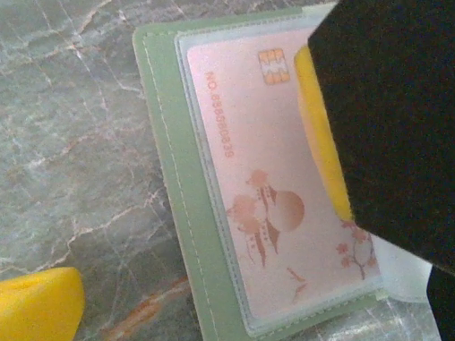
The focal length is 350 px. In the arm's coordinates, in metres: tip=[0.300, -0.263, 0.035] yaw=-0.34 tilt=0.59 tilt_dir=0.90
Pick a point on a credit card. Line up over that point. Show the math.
Credit card: pixel (254, 180)
Where the gripper would land: (245, 264)
Offset right in the picture ≈ 0.004 m
Offset up in the picture ≈ 0.026 m
Picture right, in the arm's axes = (cos(yaw), sin(yaw)) = (cos(-0.34), sin(-0.34)) = (0.943, -0.333)
Picture up, in the arm's axes = (-sin(yaw), cos(yaw)) = (0.333, 0.943)
Move = offset right × picture right + offset up × picture up = 0.004 × (0.943, -0.333) + 0.026 × (0.333, 0.943) = (0.012, 0.023) m
Target = tip + move = (0.300, -0.263) + (0.012, 0.023) = (0.312, -0.240) m
Distance to move = √(0.012² + 0.023²) = 0.026 m
Lined up to begin with (within 0.02 m)? 0.026 ≥ 0.02, so no
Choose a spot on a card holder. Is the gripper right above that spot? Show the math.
Card holder: pixel (174, 199)
Where the gripper would land: (245, 264)
Offset right in the picture ≈ -0.021 m
Offset up in the picture ≈ 0.020 m
Picture right, in the arm's axes = (cos(yaw), sin(yaw)) = (cos(-0.34), sin(-0.34)) = (0.943, -0.333)
Picture up, in the arm's axes = (-sin(yaw), cos(yaw)) = (0.333, 0.943)
Move = offset right × picture right + offset up × picture up = -0.021 × (0.943, -0.333) + 0.020 × (0.333, 0.943) = (-0.013, 0.026) m
Target = tip + move = (0.300, -0.263) + (-0.013, 0.026) = (0.287, -0.237) m
Distance to move = √((-0.013)² + 0.026²) = 0.029 m
Lined up (within 0.02 m)? 0.029 ≥ 0.02, so no
